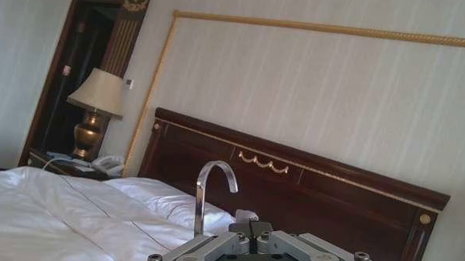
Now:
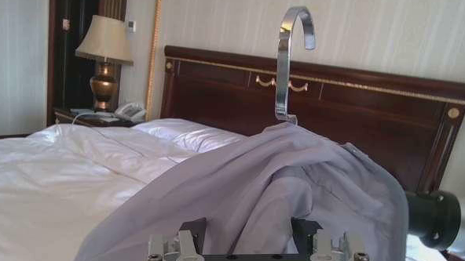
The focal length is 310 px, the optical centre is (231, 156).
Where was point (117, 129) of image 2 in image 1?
[88, 182]
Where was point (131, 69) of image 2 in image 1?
[119, 123]
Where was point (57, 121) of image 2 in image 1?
[29, 162]
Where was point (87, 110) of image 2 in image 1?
[64, 156]
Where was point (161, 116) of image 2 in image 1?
[138, 174]
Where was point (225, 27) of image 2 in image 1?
[217, 100]
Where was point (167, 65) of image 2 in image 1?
[155, 126]
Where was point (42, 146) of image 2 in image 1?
[1, 187]
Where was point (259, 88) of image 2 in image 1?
[241, 163]
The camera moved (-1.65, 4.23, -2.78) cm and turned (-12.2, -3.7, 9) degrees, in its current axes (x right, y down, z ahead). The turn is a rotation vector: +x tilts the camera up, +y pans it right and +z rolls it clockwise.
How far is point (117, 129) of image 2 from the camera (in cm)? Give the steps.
Same point in image 1: (88, 182)
Lens distortion: small
With the camera's turn undone = (88, 182) rotated by (12.2, 3.7, -9) degrees = (112, 136)
Shift in y = 136 − 129 = 7 px, too small to triangulate
Depth ≈ 172.2 cm
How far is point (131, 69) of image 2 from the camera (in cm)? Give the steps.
Same point in image 1: (119, 123)
Lens distortion: small
With the camera's turn undone = (119, 123) rotated by (12.2, 3.7, -9) degrees = (128, 73)
Shift in y = 73 − 69 = 4 px, too small to triangulate
Depth ≈ 268.4 cm
